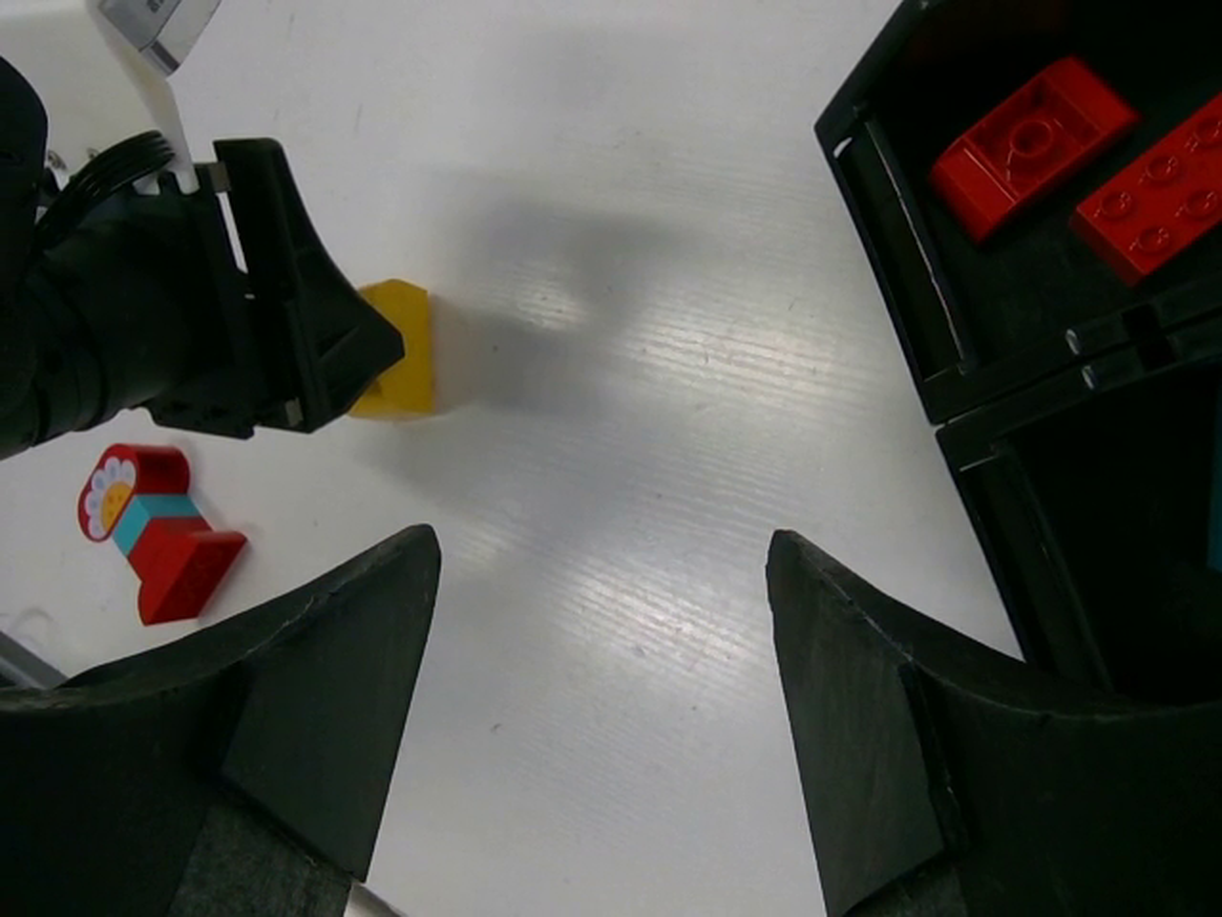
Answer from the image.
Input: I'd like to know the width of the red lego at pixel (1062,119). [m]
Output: 0.034
